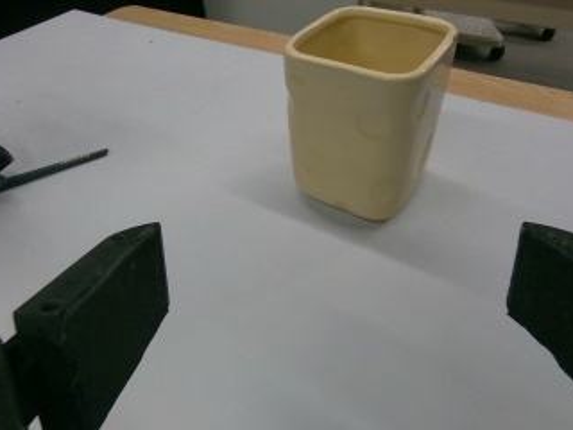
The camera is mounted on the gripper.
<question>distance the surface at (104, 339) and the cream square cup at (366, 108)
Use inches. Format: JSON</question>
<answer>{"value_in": 6.6}</answer>
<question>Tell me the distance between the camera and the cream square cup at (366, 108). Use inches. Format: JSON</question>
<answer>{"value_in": 7.8}</answer>
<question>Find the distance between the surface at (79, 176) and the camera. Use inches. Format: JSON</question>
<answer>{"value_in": 12.7}</answer>
